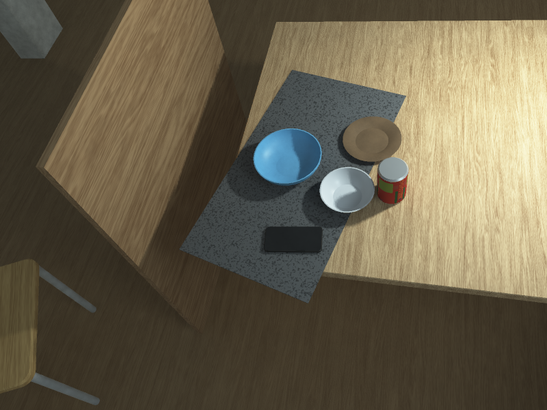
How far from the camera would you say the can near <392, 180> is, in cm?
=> 116 cm
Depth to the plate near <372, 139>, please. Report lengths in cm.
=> 136 cm
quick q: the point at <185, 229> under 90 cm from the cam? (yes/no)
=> No
